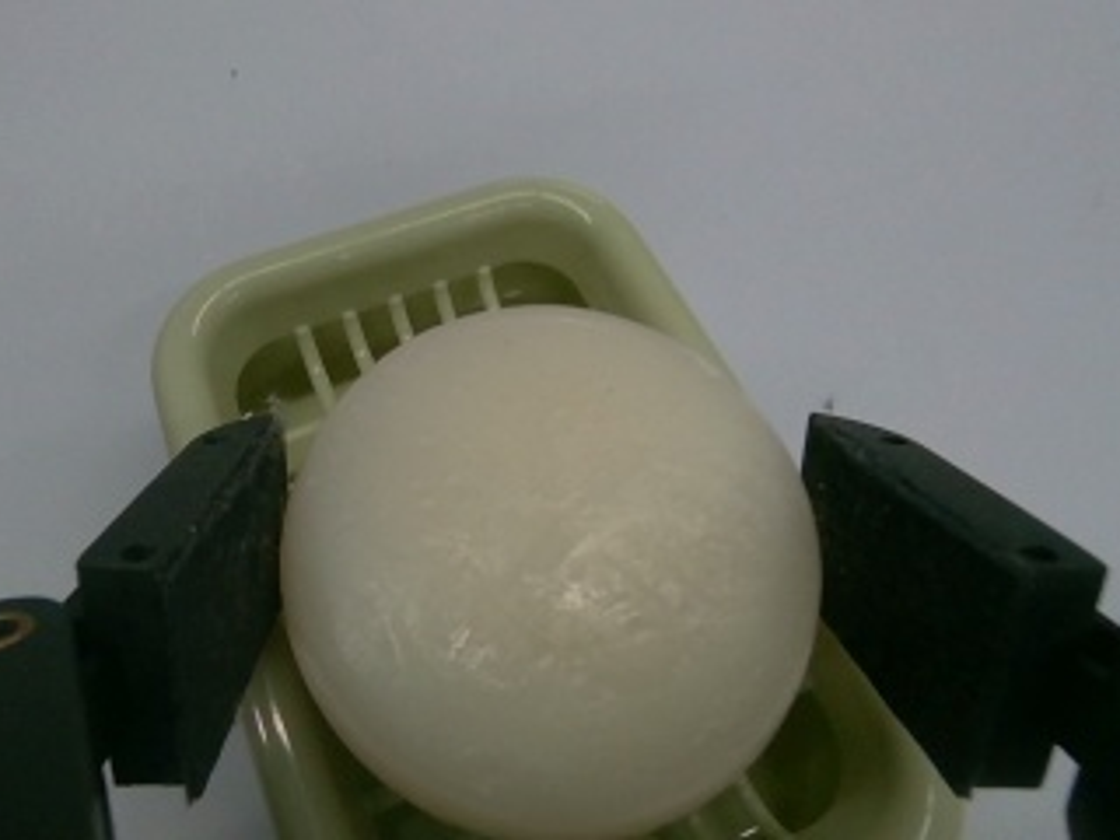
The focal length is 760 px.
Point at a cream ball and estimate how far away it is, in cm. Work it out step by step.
Position in the image: (551, 537)
Opposite edges: (281, 574), (817, 574)
Apparent size = 817 - 281 = 536 px
Real size ≈ 5.7 cm
Depth = focal length · real size / apparent size = 760 · 5.7 / 536 = 8.1 cm
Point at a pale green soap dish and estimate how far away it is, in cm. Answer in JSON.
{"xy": [285, 323], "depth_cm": 13.0}
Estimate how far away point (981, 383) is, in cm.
15.6
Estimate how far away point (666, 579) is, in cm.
7.4
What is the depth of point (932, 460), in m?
0.082
